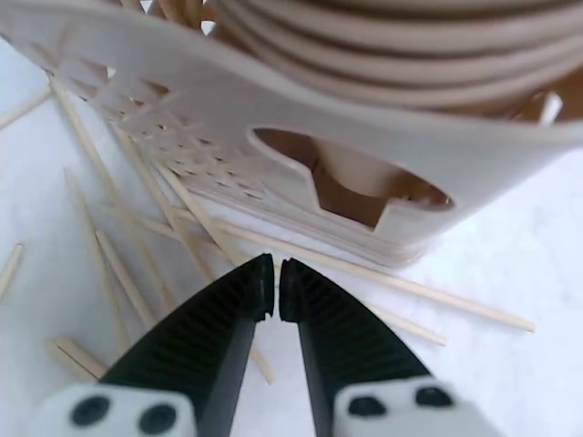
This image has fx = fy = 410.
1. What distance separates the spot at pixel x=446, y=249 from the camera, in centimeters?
21.3 cm
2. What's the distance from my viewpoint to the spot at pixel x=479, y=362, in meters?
0.198 m
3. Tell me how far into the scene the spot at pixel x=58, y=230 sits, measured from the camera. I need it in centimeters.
24.2 cm
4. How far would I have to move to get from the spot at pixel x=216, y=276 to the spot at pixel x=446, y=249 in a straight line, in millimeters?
123 mm
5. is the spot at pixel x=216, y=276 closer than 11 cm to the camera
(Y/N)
N
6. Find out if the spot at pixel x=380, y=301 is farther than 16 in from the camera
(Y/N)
N
